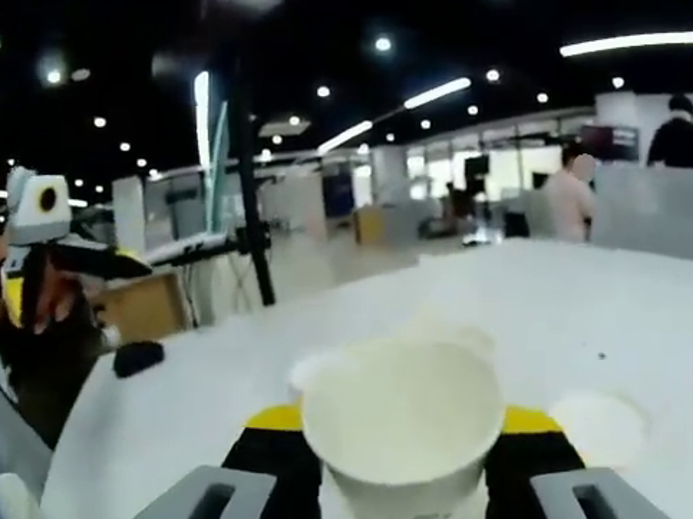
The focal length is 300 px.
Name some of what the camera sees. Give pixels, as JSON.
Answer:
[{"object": "paper cup", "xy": [402, 456]}]

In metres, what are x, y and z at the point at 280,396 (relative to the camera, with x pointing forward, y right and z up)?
(0.285, -0.072, -0.138)

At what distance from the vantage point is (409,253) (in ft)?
15.624

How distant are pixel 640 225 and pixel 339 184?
18.080 feet

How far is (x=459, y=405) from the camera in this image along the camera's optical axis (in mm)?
83

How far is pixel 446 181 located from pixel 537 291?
17.606 ft

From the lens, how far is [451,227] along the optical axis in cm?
553.6

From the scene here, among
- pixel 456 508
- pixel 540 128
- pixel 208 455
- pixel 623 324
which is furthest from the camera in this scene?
pixel 540 128

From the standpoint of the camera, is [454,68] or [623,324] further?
[454,68]

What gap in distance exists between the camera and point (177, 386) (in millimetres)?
318

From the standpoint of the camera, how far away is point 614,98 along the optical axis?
8.946 ft

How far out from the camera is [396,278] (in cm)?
65.8

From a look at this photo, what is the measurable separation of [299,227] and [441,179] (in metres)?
2.944

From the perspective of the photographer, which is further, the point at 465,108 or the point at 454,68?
the point at 465,108

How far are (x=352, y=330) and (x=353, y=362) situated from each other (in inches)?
12.90

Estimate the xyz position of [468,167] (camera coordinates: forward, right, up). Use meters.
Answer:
(4.338, 1.860, 1.477)

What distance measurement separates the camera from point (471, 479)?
69 millimetres

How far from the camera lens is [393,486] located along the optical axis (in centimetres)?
6.3
